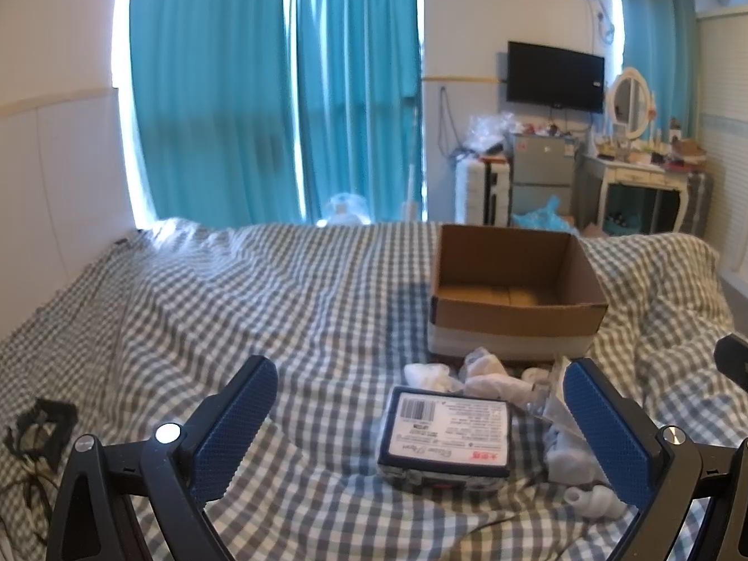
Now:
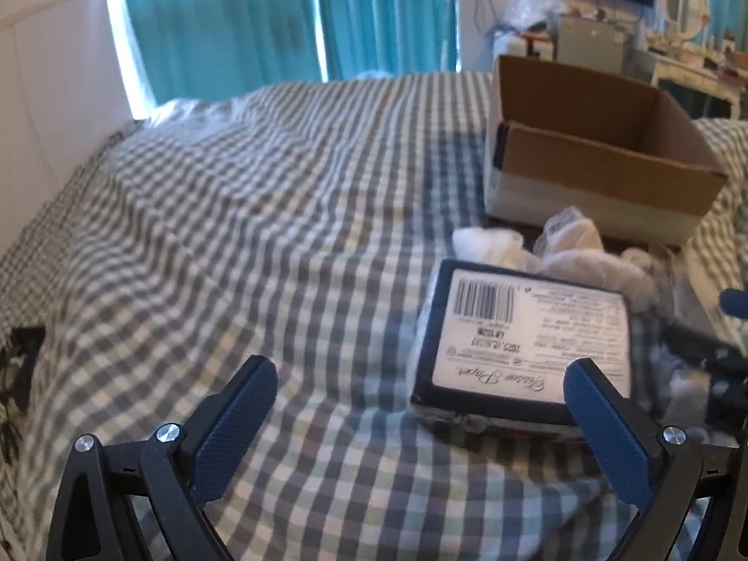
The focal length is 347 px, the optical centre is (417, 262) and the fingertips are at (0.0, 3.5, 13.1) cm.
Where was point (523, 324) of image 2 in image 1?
[439, 422]
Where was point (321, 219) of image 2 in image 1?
[315, 354]
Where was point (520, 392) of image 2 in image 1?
[437, 457]
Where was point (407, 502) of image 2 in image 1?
[377, 521]
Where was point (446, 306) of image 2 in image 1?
[396, 413]
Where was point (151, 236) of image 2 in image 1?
[192, 355]
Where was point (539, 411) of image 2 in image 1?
[449, 467]
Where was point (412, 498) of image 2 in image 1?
[380, 519]
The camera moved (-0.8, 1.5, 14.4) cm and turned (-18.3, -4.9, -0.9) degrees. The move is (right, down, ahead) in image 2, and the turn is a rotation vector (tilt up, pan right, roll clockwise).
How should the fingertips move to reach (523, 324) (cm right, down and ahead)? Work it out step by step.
Match in image 1: (439, 422)
Lens distortion: small
Without the rotation = (439, 422) rotated by (18.3, 4.9, 0.9) degrees = (465, 302)
Disparity in x = 465 - 523 = -58 px
Pixels from centre = 465 - 417 = 48 px
Depth = (focal length × move right - pixels from centre × move ahead) / disparity = (347 × (-0.8) - 48 × 14.4) / (-58) = (-277.6 - 691.2) / (-58) = -968.8 / (-58) = 16.7 cm
Right of the camera ≈ 5.3 cm
Down from the camera ≈ 3.1 cm
From the fingertips = (right, down, depth) - fingertips = (5.3, 3.1, 16.7) - (0.0, 3.5, 13.1) = (5.3, -0.4, 3.6) cm
Is that point where the fingertips would close? no
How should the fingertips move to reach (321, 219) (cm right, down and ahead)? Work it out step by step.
Match in image 1: (315, 354)
Lens distortion: too large to triangulate
Estimated depth ≈ 30.3 cm
Right of the camera ≈ -8.6 cm
Down from the camera ≈ -3.8 cm
From the fingertips = (right, down, depth) - fingertips = (-8.6, -3.8, 30.3) - (0.0, 3.5, 13.1) = (-8.6, -7.3, 17.2) cm
Is that point where the fingertips would close? no
